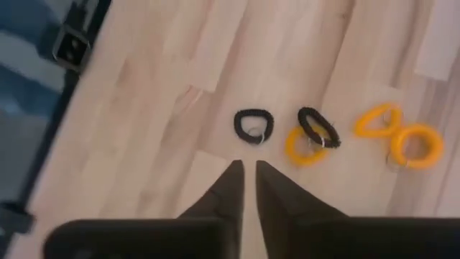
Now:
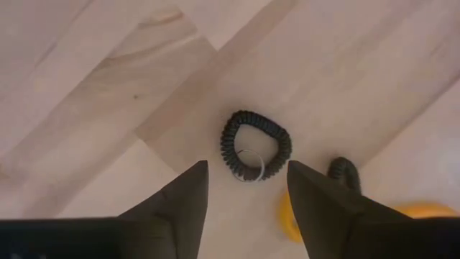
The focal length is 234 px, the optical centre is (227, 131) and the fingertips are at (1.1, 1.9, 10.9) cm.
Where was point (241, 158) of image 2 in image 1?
[250, 134]
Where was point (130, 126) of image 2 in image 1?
[191, 145]
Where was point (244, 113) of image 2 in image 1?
[240, 111]
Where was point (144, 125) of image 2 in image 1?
[198, 141]
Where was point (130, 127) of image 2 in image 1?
[192, 145]
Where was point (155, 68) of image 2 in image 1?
[190, 115]
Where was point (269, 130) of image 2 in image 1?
[258, 114]
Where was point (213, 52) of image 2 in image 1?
[211, 94]
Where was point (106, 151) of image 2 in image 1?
[185, 163]
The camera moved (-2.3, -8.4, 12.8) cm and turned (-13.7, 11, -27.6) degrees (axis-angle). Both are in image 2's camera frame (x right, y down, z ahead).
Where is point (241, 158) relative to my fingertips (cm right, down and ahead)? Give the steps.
Match in image 1: (250, 134)
Lens distortion: small
Without the rotation = (250, 134) rotated by (13.7, -11, 27.6) degrees = (216, 79)
Disparity in y = 79 - 158 = -79 px
Pixels from centre = 79 - 131 = -52 px
Depth = (focal length * move down - pixels from centre * move ahead) / disparity = (234 * (-8.4) - (-52) * 12.8) / (-79) = (-1965.6 - (-665.6)) / (-79) = -1300 / (-79) = 16.5 cm
Right of the camera = (x - centre x) * depth / focal length = (241 - 227) * 16.5 / 234 = 1.0 cm
Down from the camera = (y - centre y) * depth / focal length = (158 - 131) * 16.5 / 234 = 1.9 cm
Offset = (right, down, depth) - fingertips = (1.0, 1.9, 16.5) - (1.1, 1.9, 10.9) = (-0.1, 0.0, 5.6) cm
Is that point where the fingertips would close? no
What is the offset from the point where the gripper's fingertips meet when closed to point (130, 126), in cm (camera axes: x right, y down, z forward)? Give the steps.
Match in image 1: (191, 145)
Lens distortion: small
Without the rotation = (191, 145) rotated by (13.7, -11, 27.6) degrees = (154, 59)
Disparity in y = 59 - 126 = -67 px
Pixels from centre = 59 - 131 = -72 px
Depth = (focal length * move down - pixels from centre * move ahead) / disparity = (234 * (-8.4) - (-72) * 12.8) / (-67) = (-1965.6 - (-921.6)) / (-67) = -1044 / (-67) = 15.6 cm
Right of the camera = (x - centre x) * depth / focal length = (130 - 227) * 15.6 / 234 = -6.5 cm
Down from the camera = (y - centre y) * depth / focal length = (126 - 131) * 15.6 / 234 = -0.3 cm
Offset = (right, down, depth) - fingertips = (-6.5, -0.3, 15.6) - (1.1, 1.9, 10.9) = (-7.6, -2.2, 4.7) cm
Is that point where the fingertips would close? no
